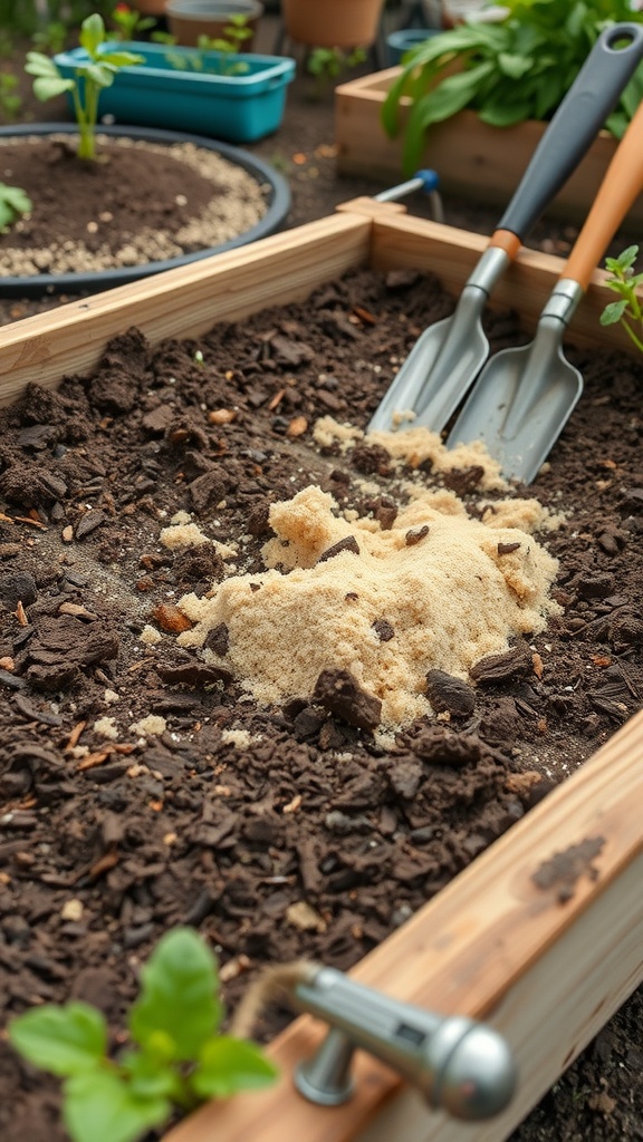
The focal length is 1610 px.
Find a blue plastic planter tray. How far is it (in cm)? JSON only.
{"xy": [193, 90], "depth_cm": 231.0}
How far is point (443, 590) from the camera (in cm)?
142.0
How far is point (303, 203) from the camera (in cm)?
224.2
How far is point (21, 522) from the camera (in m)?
1.51
